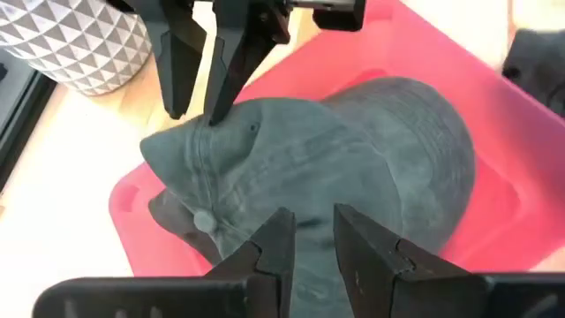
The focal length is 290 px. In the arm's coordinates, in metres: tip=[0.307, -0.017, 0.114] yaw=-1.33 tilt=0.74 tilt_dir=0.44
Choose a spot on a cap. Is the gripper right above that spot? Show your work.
Cap: pixel (367, 149)
Going straight down, the gripper lands at: (316, 222)
Error right in the image ≈ 0.028 m
Error up in the image ≈ 0.037 m
Image right, in the arm's axes = (cos(yaw), sin(yaw)) = (cos(-1.33), sin(-1.33)) = (0.238, -0.971)
Image up, in the arm's axes = (-sin(yaw), cos(yaw)) = (0.971, 0.238)
Move = error right × image right + error up × image up = 0.028 × (0.238, -0.971) + 0.037 × (0.971, 0.238) = (0.043, -0.018) m
New position = tip + move = (0.307, -0.017) + (0.043, -0.018) = (0.350, -0.035) m
Length of the move = √(0.043² + (-0.018)²) = 0.047 m
Lined up (within 0.02 m)? 0.047 ≥ 0.02, so no
